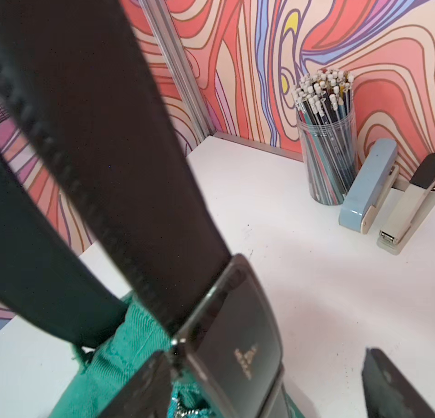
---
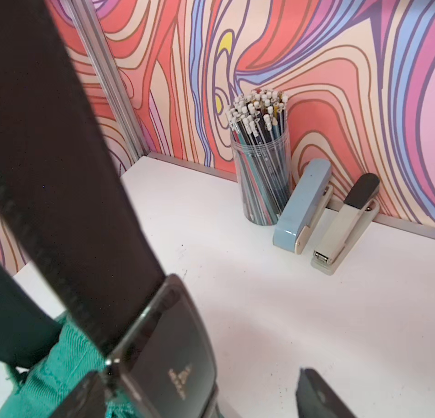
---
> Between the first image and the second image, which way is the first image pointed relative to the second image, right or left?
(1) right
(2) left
(2) left
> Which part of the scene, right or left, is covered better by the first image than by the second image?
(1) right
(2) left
(2) left
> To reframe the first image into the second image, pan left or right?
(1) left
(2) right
(2) right
